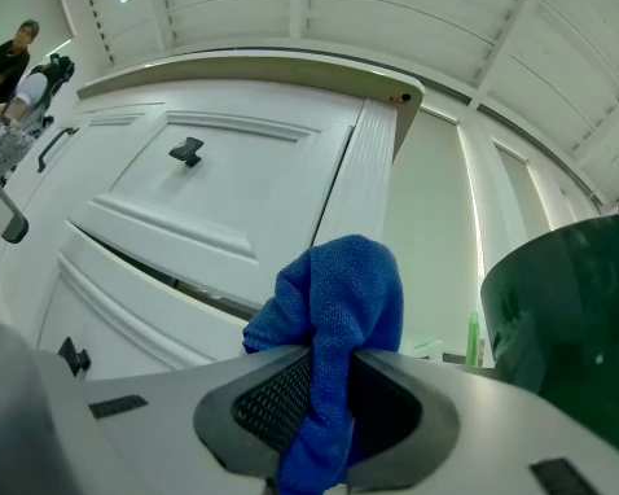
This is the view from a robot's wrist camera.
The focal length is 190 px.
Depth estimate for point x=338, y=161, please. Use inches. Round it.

7

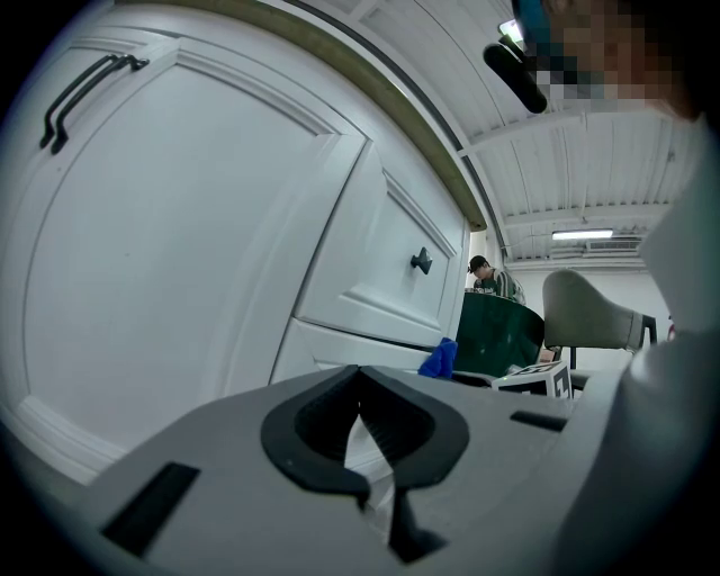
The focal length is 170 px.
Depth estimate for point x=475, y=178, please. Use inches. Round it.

78

